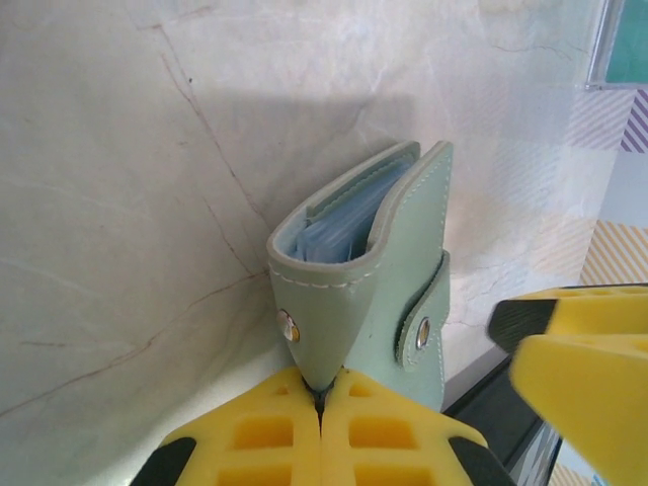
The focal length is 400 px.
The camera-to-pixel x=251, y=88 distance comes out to 8 cm.
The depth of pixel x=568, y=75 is 23 cm.
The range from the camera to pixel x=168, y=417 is 9 cm.
